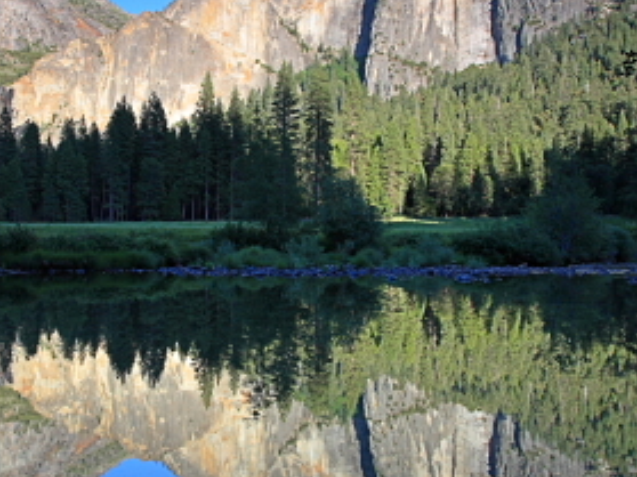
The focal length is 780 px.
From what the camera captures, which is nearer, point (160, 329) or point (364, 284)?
point (160, 329)

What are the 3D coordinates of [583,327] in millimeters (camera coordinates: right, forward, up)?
(5244, 15948, -1771)

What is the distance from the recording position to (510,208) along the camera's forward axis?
75.2 metres

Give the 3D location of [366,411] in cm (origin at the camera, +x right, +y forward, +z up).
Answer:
(56, 932, -206)

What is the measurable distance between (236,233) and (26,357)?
27.4 metres

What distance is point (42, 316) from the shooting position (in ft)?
61.8

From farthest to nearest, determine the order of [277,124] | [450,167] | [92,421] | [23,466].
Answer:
[450,167] > [277,124] > [92,421] > [23,466]

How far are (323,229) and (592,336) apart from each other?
84.1 feet

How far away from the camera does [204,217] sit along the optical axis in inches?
2787

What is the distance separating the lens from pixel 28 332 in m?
16.0

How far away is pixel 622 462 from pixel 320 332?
8.90 metres

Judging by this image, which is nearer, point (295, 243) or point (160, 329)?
point (160, 329)

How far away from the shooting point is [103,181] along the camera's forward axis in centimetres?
7012

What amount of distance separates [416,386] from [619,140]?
67.5 m

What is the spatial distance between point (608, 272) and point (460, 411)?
2567cm

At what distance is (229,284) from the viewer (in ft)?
93.5

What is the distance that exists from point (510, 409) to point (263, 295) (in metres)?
15.2

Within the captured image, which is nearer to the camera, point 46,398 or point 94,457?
point 94,457

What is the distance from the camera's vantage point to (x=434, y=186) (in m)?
80.2

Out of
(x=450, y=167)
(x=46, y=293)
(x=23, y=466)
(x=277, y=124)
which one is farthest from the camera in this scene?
(x=450, y=167)

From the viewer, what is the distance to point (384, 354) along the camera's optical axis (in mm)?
12979

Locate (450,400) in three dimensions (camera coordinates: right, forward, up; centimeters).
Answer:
(163, 982, -201)

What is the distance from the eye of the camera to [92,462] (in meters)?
7.82
